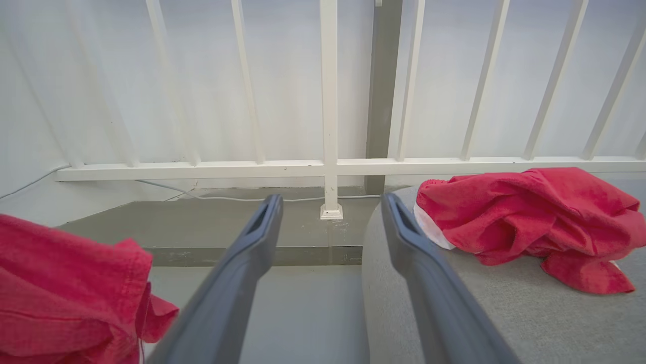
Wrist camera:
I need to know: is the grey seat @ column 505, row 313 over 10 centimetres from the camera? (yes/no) Yes.
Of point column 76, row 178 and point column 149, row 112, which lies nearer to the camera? Point column 76, row 178.
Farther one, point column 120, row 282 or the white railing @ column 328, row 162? The white railing @ column 328, row 162.
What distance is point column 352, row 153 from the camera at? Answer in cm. 100.3 centimetres.
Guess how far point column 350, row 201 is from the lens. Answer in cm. 87.9 centimetres.
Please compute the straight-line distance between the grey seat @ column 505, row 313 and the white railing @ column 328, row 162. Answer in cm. 54.6 centimetres.
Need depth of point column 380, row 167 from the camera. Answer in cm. 71.8 centimetres.
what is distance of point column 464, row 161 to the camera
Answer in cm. 70.7 centimetres.
